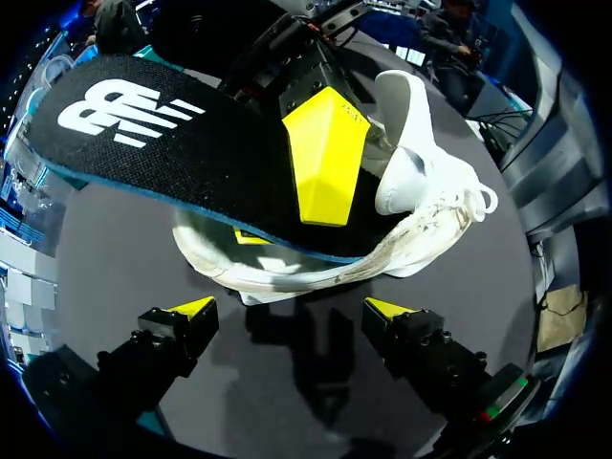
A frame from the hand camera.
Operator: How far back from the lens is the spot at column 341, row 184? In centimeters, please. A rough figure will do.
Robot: 7 cm.
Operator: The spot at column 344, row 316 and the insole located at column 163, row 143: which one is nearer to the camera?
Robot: The insole located at column 163, row 143.
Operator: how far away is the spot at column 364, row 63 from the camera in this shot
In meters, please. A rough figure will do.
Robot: 0.32 m.
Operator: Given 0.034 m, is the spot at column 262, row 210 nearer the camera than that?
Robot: No.
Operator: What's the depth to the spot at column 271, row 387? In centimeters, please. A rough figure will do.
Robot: 15 cm.
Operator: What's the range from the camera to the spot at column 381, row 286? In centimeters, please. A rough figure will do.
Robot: 18 cm.
